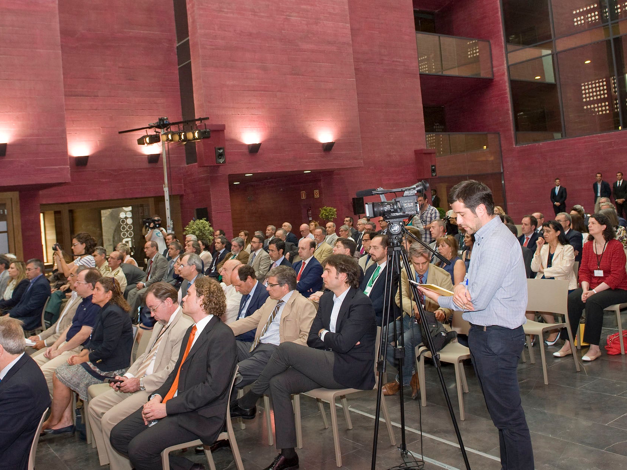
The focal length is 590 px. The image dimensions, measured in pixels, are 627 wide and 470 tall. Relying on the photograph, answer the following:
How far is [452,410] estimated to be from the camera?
9.24ft

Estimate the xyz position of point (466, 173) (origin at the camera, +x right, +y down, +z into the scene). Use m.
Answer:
(3.96, -1.58, 15.48)

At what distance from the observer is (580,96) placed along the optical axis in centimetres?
1427

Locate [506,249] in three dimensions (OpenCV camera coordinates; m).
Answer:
(0.84, 0.06, 2.63)

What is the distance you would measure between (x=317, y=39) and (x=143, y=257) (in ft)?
20.2

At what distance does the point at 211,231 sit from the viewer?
11499 mm

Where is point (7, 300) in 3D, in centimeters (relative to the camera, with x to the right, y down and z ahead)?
(-342, 73, 648)

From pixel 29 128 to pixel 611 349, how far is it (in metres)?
8.62

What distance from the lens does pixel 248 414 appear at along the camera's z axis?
4.26m

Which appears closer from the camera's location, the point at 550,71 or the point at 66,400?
the point at 66,400

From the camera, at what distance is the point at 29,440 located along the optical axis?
269cm

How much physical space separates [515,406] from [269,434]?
71.7 inches

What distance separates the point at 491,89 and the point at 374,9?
4030 mm

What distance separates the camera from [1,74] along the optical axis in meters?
9.03

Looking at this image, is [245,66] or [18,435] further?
[245,66]

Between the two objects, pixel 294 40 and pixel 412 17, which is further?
pixel 412 17

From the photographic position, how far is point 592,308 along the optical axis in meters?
4.96

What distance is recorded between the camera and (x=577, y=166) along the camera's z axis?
14405mm

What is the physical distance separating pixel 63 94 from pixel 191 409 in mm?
8814

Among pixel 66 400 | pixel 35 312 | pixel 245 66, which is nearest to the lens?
pixel 66 400

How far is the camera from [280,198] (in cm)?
1452

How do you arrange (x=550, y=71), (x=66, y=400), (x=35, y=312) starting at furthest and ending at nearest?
(x=550, y=71) > (x=35, y=312) > (x=66, y=400)

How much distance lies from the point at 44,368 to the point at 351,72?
10397mm
